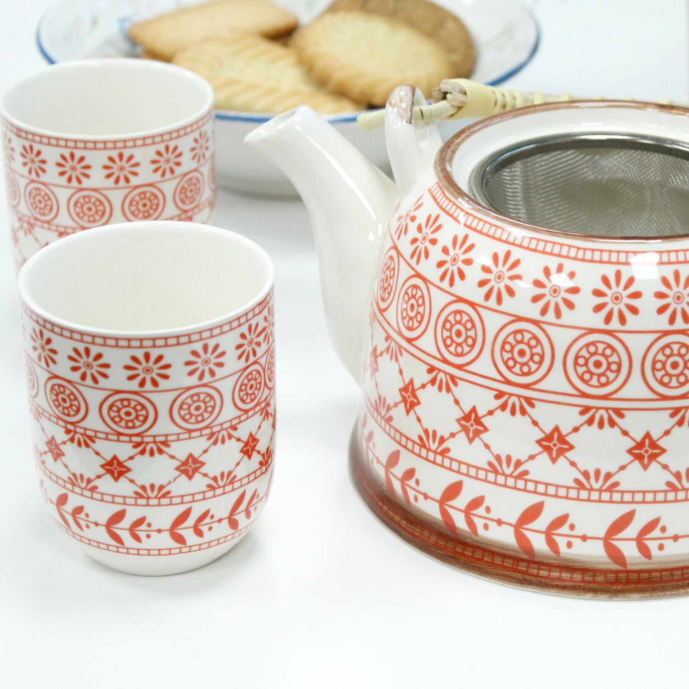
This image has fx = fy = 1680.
the teacup foot near 160,560 end-to-end length = 4.3cm.
the ceramic teacup near 151,389 length estimate = 9.3cm.
true length of the teacup rim near 158,331 = 6.7cm.
